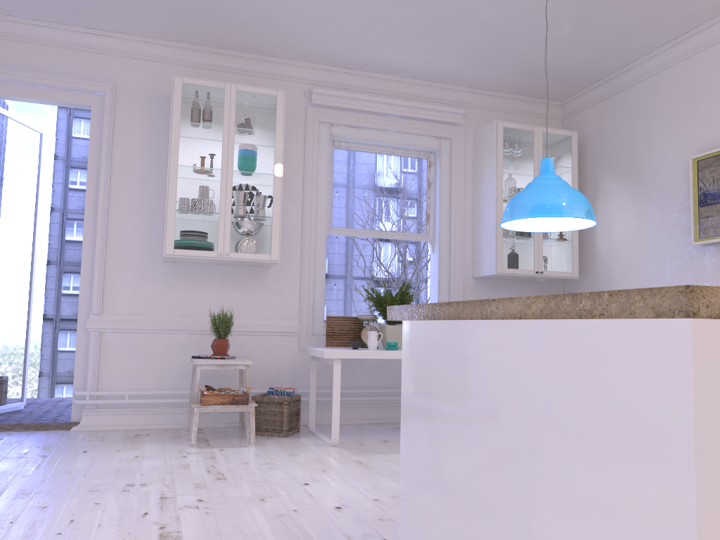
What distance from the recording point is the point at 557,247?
5352 millimetres

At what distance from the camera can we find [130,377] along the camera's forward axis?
458 cm

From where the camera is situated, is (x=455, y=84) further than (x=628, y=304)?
Yes

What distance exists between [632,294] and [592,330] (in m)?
0.11

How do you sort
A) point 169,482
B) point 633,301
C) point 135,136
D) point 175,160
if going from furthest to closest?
point 135,136 → point 175,160 → point 169,482 → point 633,301

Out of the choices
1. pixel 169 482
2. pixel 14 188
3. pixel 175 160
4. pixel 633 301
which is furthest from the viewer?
pixel 14 188

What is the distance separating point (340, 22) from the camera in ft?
14.6

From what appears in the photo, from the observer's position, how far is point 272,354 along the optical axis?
16.1ft

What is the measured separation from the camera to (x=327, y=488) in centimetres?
300

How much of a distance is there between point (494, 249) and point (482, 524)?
401 centimetres

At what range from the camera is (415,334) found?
5.65 feet

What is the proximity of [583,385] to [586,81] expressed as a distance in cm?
497

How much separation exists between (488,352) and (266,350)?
3.74 m

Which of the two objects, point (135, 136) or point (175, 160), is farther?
point (135, 136)

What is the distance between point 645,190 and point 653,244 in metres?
0.44

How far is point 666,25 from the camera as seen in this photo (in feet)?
14.3

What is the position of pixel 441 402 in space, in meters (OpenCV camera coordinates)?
(0.20, 0.33, 1.54)

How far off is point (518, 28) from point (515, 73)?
0.80 m

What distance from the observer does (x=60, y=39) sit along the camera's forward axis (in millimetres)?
4608

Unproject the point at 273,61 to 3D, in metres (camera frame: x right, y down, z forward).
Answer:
(-0.70, -1.69, 5.06)

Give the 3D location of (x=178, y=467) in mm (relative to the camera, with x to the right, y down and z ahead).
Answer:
(-980, 1063, 3360)

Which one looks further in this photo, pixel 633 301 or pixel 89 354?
pixel 89 354

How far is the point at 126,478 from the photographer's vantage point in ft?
10.2
